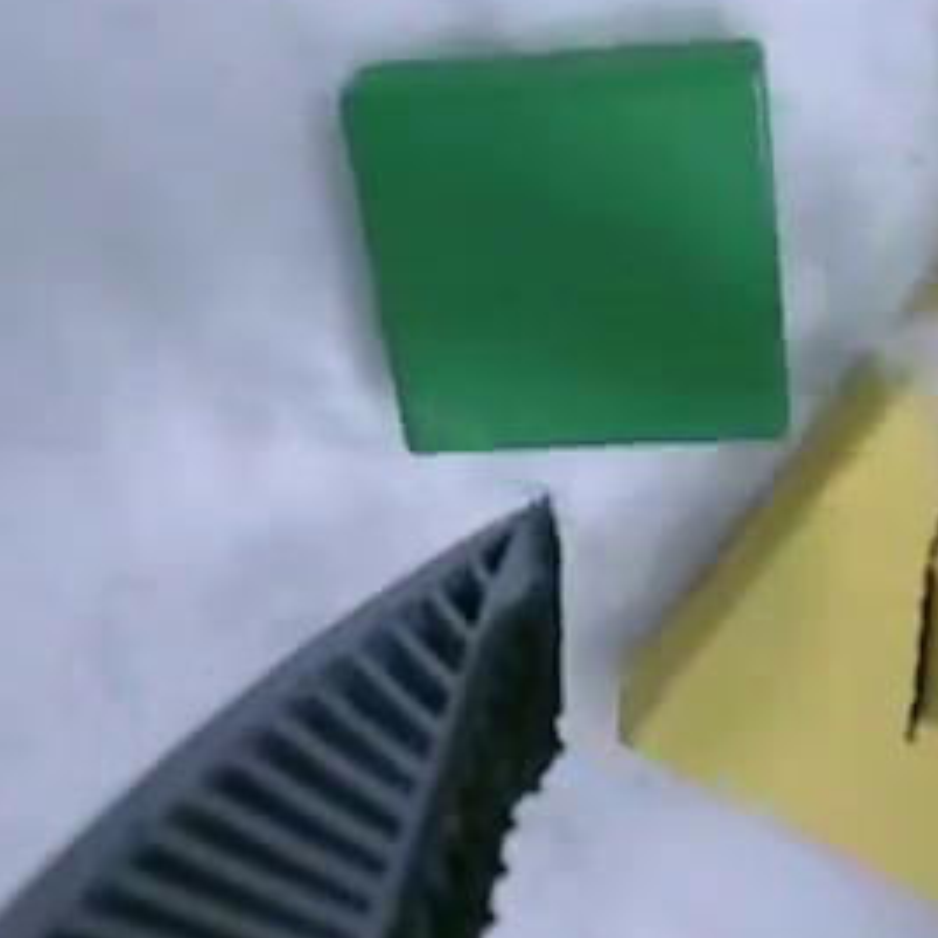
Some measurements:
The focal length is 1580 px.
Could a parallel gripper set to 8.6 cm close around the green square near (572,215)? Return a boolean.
True

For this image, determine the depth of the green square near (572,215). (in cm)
13.8 cm.

